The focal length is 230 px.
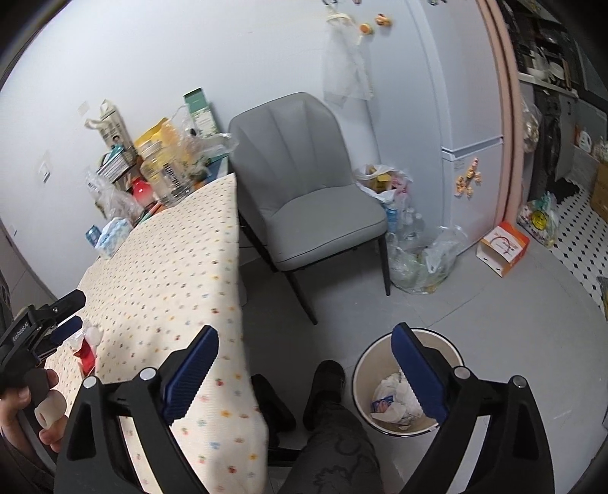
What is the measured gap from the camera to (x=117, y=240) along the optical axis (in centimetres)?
57.0

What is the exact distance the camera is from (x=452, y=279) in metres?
0.947

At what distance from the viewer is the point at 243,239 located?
50.61 inches

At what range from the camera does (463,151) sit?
656mm

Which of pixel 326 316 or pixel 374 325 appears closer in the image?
pixel 374 325

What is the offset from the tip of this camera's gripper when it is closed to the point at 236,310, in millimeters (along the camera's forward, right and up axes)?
(147, -85, -25)

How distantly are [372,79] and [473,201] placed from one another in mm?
712

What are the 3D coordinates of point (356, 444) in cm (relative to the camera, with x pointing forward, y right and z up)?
(27.2, 8.0, -28.5)

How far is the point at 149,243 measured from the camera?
0.482 meters

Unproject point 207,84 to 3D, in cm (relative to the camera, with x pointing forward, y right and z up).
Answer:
(75.8, -43.4, 78.9)

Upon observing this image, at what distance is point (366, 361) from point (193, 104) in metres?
1.111

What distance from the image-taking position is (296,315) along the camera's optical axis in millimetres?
1113

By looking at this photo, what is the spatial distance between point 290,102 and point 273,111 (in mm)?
92

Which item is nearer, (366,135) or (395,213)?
(395,213)

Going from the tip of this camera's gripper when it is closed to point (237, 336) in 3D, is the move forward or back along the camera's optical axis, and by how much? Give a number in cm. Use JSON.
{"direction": "forward", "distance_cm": 11.9}

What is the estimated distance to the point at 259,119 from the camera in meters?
0.875

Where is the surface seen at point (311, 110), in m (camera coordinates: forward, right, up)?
(0.839, 0.032, 0.633)

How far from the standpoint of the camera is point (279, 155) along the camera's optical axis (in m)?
0.935

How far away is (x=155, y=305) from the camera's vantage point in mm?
286

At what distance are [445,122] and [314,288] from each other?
971mm

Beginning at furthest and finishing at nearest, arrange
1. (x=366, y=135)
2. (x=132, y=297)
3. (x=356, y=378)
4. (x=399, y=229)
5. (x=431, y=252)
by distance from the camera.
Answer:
1. (x=366, y=135)
2. (x=399, y=229)
3. (x=431, y=252)
4. (x=356, y=378)
5. (x=132, y=297)

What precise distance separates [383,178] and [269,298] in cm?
86.8

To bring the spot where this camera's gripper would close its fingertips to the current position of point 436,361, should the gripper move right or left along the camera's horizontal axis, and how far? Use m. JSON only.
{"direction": "right", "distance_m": 0.050}

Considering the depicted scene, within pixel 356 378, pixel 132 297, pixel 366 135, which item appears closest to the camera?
pixel 132 297

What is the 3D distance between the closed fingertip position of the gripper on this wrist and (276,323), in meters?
1.033

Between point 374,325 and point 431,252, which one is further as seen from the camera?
point 374,325

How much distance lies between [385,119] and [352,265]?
2.511 feet
